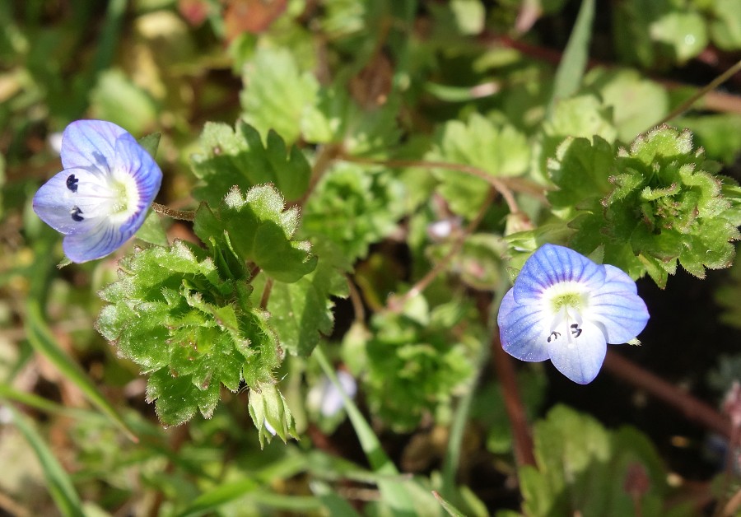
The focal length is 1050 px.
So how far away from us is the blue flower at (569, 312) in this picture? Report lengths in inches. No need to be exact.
Along the camera's viewing axis, the blue flower at (569, 312) is 3 inches out.
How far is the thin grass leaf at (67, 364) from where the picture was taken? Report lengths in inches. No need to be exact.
Along the camera's viewing axis, the thin grass leaf at (67, 364) is 4 inches out.
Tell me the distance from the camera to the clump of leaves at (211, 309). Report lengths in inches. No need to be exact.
The camera's distance to the clump of leaves at (211, 309) comes out to 3 inches.
